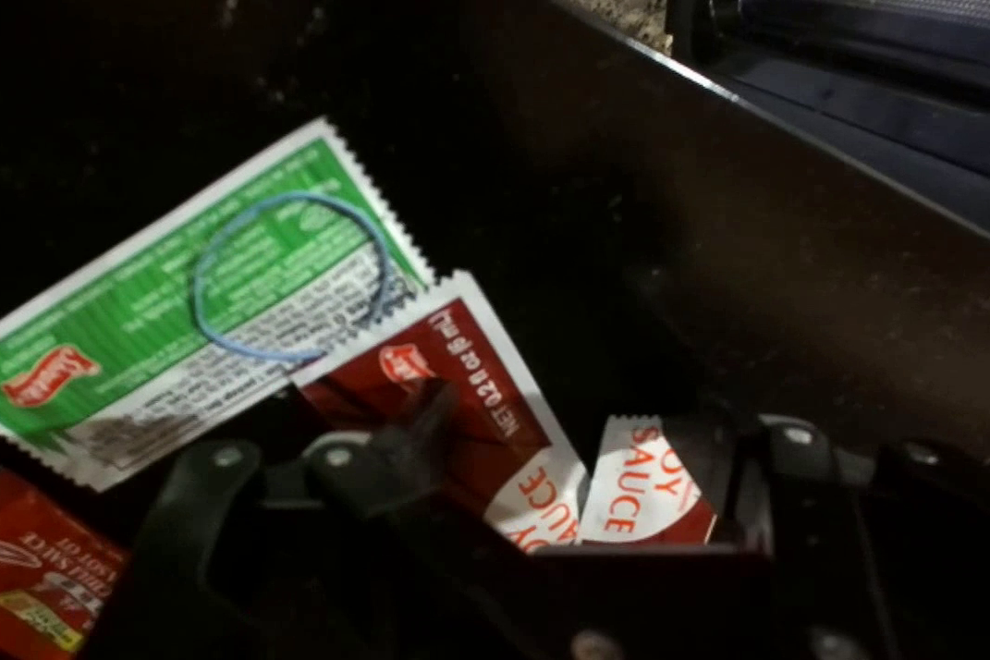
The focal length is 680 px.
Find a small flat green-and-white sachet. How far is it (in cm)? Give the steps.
Location: (153, 323)
Edges: (6, 440), (382, 199)
Size in the image = √((382 − 6)² + (440 − 199)²) = 447 px
Physical size ≈ 9.5 cm
Distance from the camera = focal length × physical size / size in the image = 680 × 9.5 / 447 = 14.5 cm
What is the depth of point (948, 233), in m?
0.155
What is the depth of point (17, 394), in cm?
13.9
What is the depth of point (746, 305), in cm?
15.6
